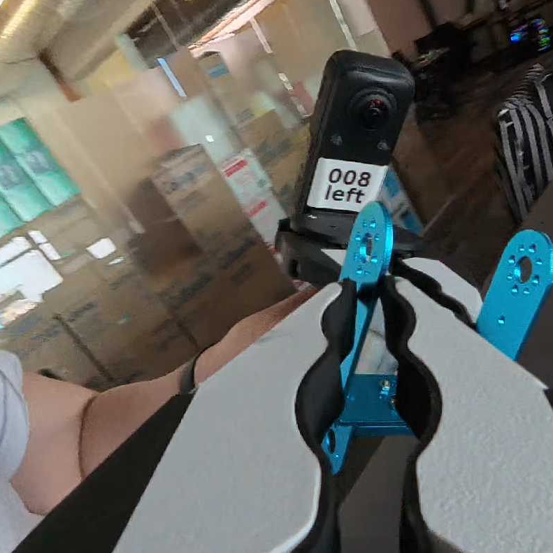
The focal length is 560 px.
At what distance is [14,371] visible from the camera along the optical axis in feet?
1.526

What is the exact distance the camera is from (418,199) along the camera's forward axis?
4129 millimetres

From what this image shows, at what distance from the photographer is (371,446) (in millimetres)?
467

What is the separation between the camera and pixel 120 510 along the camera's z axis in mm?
77

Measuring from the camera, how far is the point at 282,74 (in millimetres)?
3470

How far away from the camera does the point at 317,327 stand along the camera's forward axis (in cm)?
11.2
